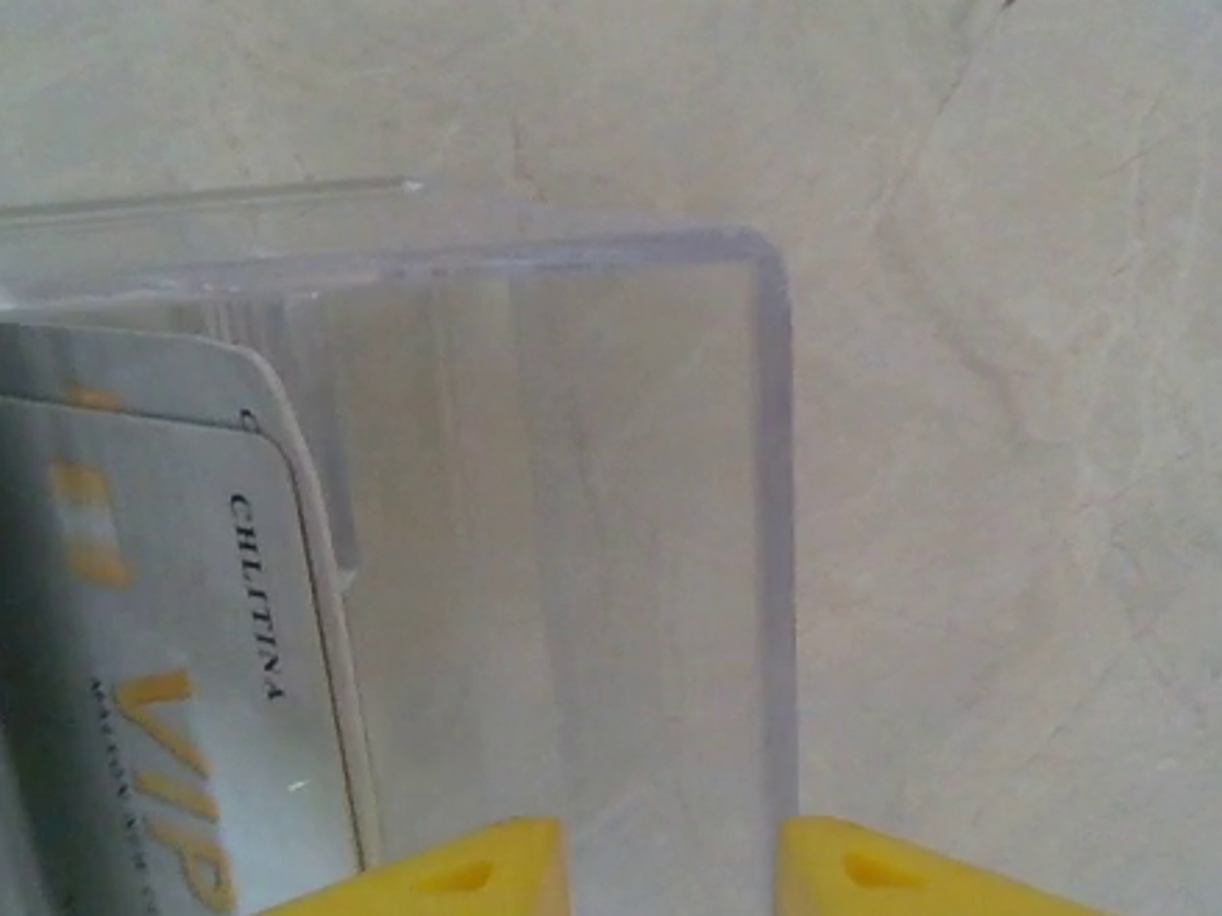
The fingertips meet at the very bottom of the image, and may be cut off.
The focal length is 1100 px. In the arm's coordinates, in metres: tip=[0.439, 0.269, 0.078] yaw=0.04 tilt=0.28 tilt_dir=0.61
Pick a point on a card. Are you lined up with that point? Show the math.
Card: pixel (129, 549)
Going straight down, the gripper lands at: (561, 593)
Offset right in the image ≈ -0.042 m
Offset up in the image ≈ 0.028 m
Image right, in the arm's axes = (cos(yaw), sin(yaw)) = (cos(0.04), sin(0.04)) = (0.999, 0.040)
Image up, in the arm's axes = (-sin(yaw), cos(yaw)) = (-0.040, 0.999)
Move = offset right · image right + offset up · image up = -0.042 · (0.999, 0.040) + 0.028 · (-0.040, 0.999) = (-0.043, 0.026) m
New position = tip + move = (0.439, 0.269) + (-0.043, 0.026) = (0.396, 0.295) m
Distance to move = √((-0.043)² + 0.026²) = 0.050 m
Lined up (within 0.02 m)? 0.050 ≥ 0.02, so no
